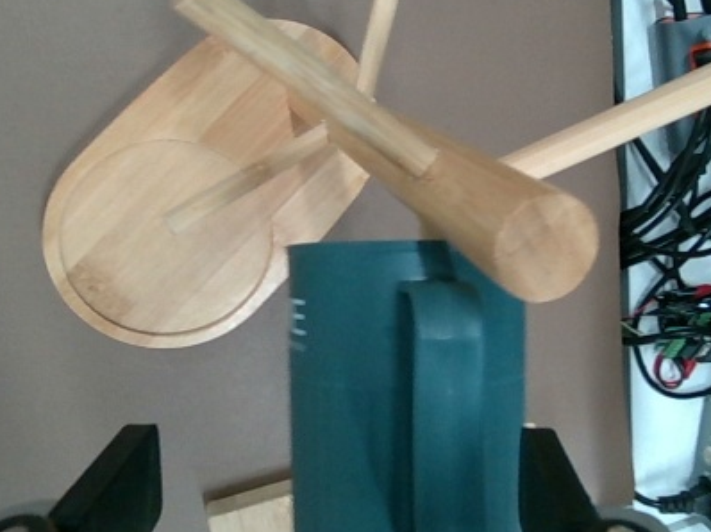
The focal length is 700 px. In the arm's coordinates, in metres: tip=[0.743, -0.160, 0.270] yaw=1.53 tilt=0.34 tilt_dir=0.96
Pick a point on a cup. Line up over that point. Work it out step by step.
Cup: at (402, 429)
Going straight down, the gripper lands at: (303, 385)
Error right in the image ≈ 0.022 m
Error up in the image ≈ -0.002 m
Image right, in the arm's axes = (cos(yaw), sin(yaw)) = (cos(1.53), sin(1.53)) = (0.041, 0.999)
Image up, in the arm's axes = (-sin(yaw), cos(yaw)) = (-0.999, 0.041)
Move = error right × image right + error up × image up = 0.022 × (0.041, 0.999) + (-0.002) × (-0.999, 0.041) = (0.003, 0.022) m
New position = tip + move = (0.743, -0.160) + (0.003, 0.022) = (0.746, -0.138) m
Distance to move = √(0.003² + 0.022²) = 0.022 m
Lined up before moving (within 0.02 m)? 0.022 ≥ 0.02, so no
